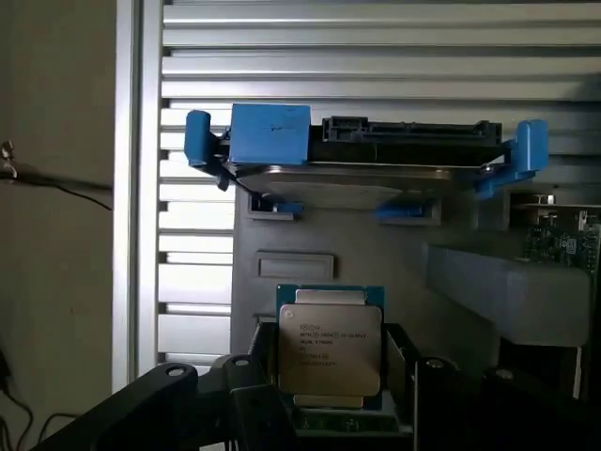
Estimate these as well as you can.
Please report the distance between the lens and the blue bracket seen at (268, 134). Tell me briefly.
The depth is 12cm.
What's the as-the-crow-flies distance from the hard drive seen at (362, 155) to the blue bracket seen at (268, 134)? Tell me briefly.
roughly 3cm
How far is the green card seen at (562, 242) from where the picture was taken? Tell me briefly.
Roughly 21cm from the viewpoint.
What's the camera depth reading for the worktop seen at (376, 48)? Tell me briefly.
I'd estimate 28cm.
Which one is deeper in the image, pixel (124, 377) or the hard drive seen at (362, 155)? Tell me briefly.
Pixel (124, 377) is more distant.
